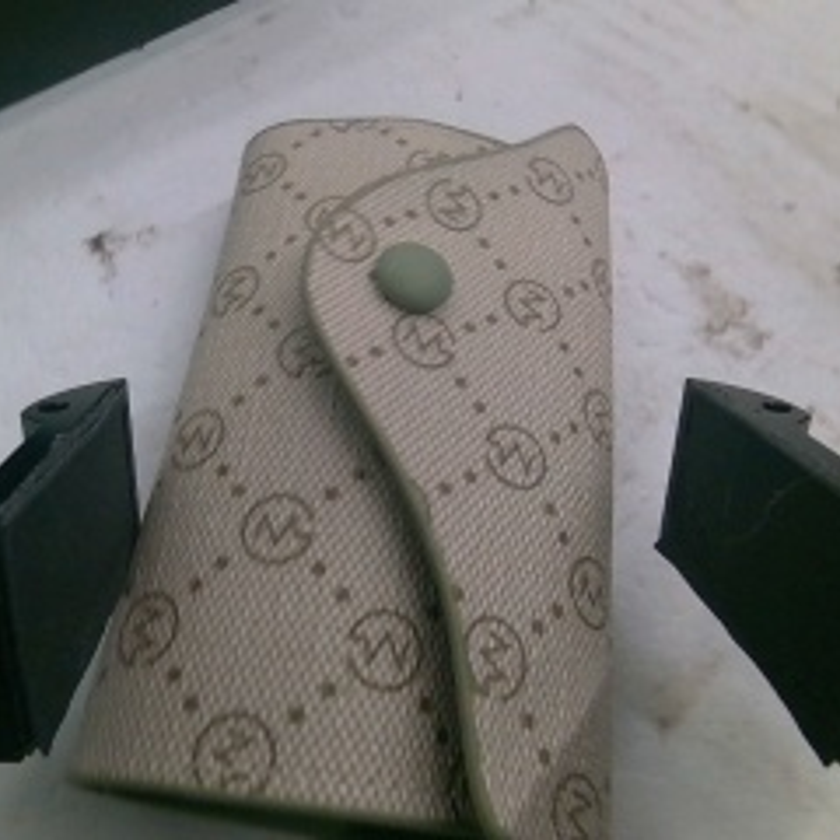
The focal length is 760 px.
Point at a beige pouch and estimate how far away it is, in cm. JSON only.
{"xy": [355, 673], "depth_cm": 7.8}
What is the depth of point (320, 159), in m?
0.124
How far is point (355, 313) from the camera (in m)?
0.091
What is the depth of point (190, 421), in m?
0.095
